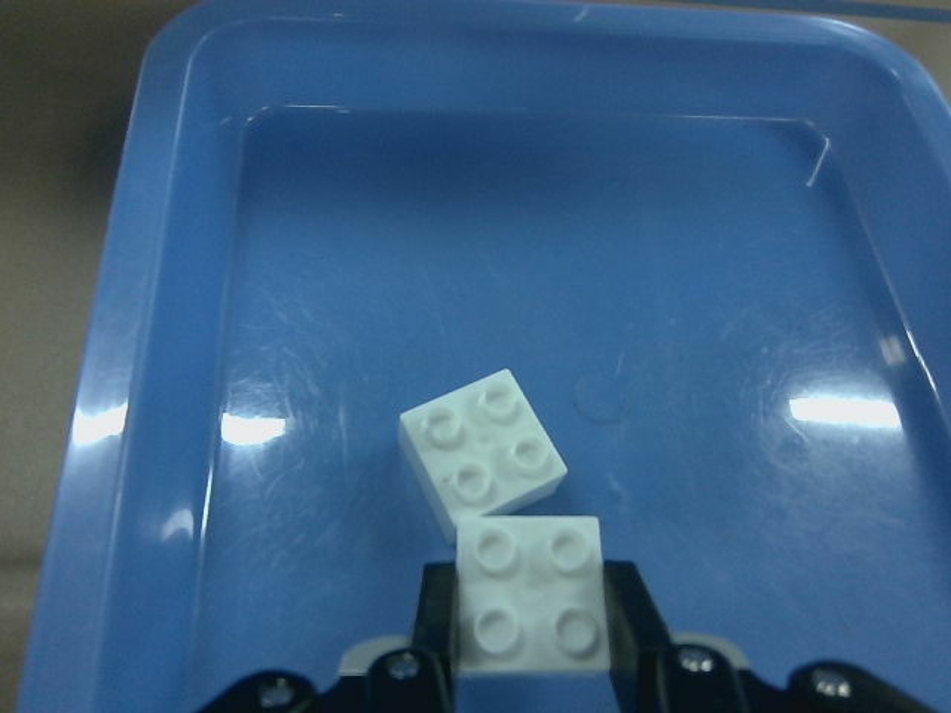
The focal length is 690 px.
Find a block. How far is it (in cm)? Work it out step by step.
Position in the image: (532, 617)
Edges: (530, 518), (534, 672)
Size in the image = sqrt((534 - 530)**2 + (672 - 518)**2) = 154 px
True size ~ 3.1 cm
Depth = focal length * true size / size in the image = 690 * 3.1 / 154 = 13.9 cm
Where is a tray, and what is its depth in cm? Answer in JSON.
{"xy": [675, 216], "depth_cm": 24.1}
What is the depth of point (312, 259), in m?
0.217
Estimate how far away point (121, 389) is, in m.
0.160
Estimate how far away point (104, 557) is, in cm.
14.4
